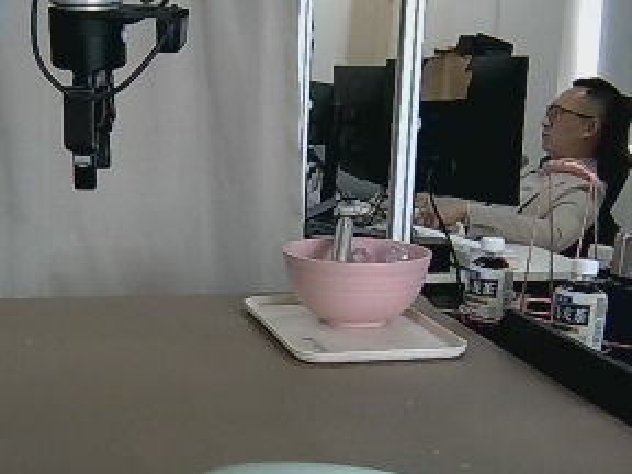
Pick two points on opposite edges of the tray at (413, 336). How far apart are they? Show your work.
Real span ≈ 25.6 cm
Edges: (261, 323), (464, 348)
Span in the image = sqrt((464 - 261)^2 + (348 - 323)^2) = 205 px
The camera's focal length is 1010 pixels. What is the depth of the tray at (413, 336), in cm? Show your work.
Distance = focal length * real span / span in the image = 1010 * 25.6 / 205 = 126.1 cm
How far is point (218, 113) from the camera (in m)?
2.04
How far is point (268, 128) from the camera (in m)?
2.06
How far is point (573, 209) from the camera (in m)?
2.72
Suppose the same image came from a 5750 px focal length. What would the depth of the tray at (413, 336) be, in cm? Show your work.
Distance = focal length * real span / span in the image = 5750 * 25.6 / 205 = 718.0 cm
